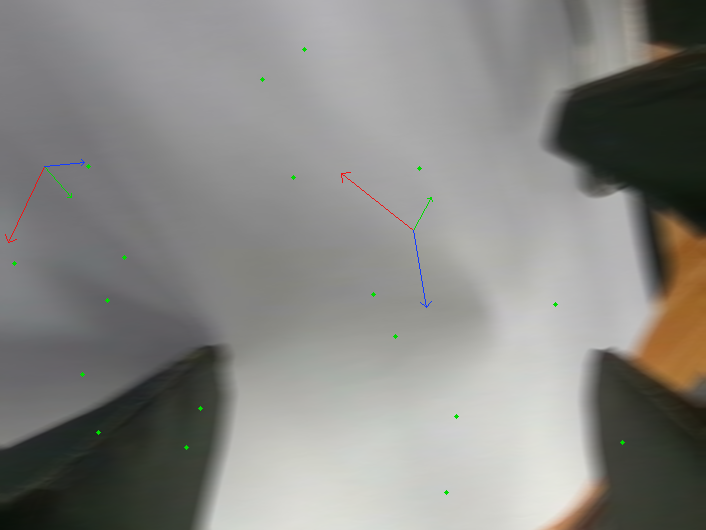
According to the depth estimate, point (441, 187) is 17.4 centimetres from the camera.
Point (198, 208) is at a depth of 14.3 centimetres.
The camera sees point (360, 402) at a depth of 18.6 centimetres.
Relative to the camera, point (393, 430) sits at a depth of 19.6 centimetres.
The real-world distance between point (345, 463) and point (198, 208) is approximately 8.0 centimetres.
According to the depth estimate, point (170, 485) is 11.7 centimetres from the camera.
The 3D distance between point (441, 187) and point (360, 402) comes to 5.5 centimetres.
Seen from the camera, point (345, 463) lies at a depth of 19.0 centimetres.
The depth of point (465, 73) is 16.6 centimetres.
